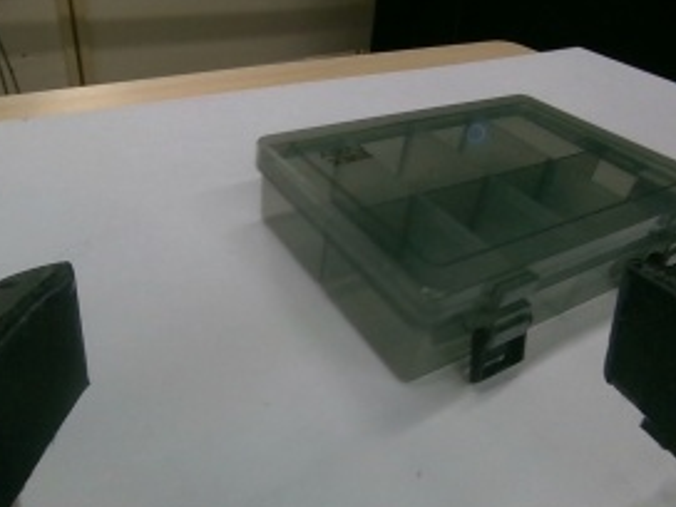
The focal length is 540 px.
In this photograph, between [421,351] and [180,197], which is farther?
[180,197]

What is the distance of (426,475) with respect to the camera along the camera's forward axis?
18.7 centimetres

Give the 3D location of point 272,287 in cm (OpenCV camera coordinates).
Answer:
(-3.1, 1.5, 25.0)

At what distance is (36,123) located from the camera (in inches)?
13.44

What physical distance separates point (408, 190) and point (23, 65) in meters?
1.394

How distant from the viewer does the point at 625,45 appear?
106.4 centimetres

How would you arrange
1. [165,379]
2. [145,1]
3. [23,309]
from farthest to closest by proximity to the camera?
[145,1] > [165,379] > [23,309]

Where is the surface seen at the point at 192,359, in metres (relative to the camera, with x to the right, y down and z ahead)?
(-0.058, 0.042, 0.210)

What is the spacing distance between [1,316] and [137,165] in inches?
10.52

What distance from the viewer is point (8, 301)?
0.239ft

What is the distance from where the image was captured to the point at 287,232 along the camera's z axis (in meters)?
0.266

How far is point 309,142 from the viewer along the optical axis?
0.279 meters

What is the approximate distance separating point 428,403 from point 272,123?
24.6 centimetres

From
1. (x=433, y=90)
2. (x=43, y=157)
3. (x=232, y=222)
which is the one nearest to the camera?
(x=232, y=222)

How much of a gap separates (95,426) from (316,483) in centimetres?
7.9

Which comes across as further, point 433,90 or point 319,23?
point 319,23

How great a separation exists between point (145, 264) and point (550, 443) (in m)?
0.186

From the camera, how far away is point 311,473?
0.181m

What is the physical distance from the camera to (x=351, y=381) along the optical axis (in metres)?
0.213

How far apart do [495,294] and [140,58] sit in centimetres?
152.5

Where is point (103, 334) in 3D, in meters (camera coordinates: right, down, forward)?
(-0.096, 0.033, 0.214)

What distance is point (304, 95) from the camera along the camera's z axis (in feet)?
1.426

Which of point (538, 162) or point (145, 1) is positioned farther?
point (145, 1)
